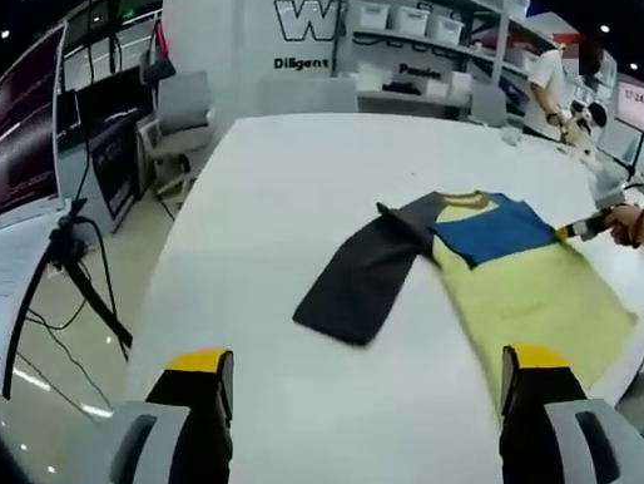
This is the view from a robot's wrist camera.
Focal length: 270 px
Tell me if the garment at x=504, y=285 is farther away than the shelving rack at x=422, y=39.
nope
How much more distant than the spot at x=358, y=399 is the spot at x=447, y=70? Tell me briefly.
It's 211.6 centimeters deeper.
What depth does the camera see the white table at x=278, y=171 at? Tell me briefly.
That's 55.6 centimeters.
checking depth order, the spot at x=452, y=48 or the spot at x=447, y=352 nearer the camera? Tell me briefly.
That would be the spot at x=447, y=352.
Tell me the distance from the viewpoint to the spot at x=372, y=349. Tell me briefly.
It's roughly 24.8 centimeters from the lens.
